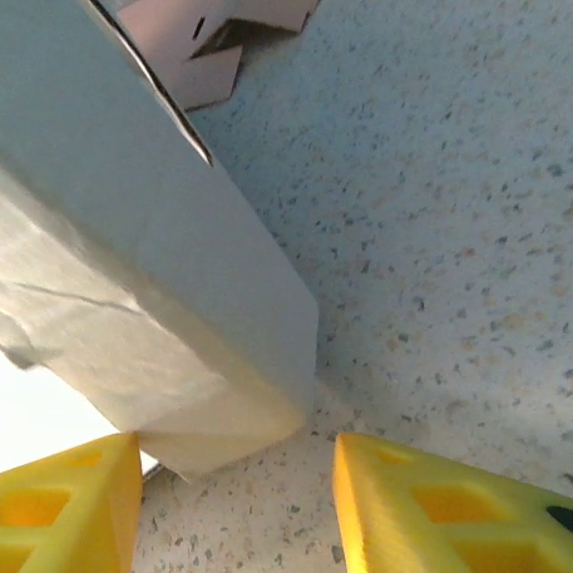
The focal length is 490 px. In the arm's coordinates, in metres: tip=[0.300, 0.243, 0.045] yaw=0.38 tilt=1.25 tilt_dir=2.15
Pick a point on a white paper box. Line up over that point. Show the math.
White paper box: pixel (8, 171)
Going straight down, the gripper lands at: (238, 461)
Offset right in the picture ≈ 0.007 m, after correcting for the viewing angle (in raw pixels, the point is left of the landing spot)
Offset up in the picture ≈ 0.011 m
Picture right, in the arm's axes = (cos(yaw), sin(yaw)) = (cos(0.38), sin(0.38)) = (0.929, 0.371)
Picture up, in the arm's axes = (-sin(yaw), cos(yaw)) = (-0.371, 0.929)
Move = offset right × picture right + offset up × picture up = 0.007 × (0.929, 0.371) + 0.011 × (-0.371, 0.929) = (0.002, 0.013) m
New position = tip + move = (0.300, 0.243) + (0.002, 0.013) = (0.302, 0.256) m
Length of the move = √(0.002² + 0.013²) = 0.013 m
Lined up before the move (within 0.02 m)? 0.013 < 0.02, so yes
